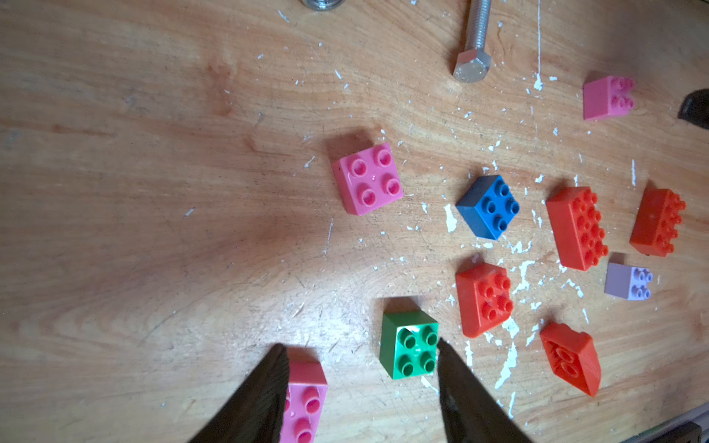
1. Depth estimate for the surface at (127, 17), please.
11.3 cm from the camera.
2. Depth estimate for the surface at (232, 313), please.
13.5 cm from the camera.
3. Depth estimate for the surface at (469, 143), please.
18.8 cm from the camera.
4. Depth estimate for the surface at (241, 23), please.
12.9 cm from the camera.
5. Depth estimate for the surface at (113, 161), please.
11.4 cm from the camera.
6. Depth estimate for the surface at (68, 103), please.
10.7 cm from the camera.
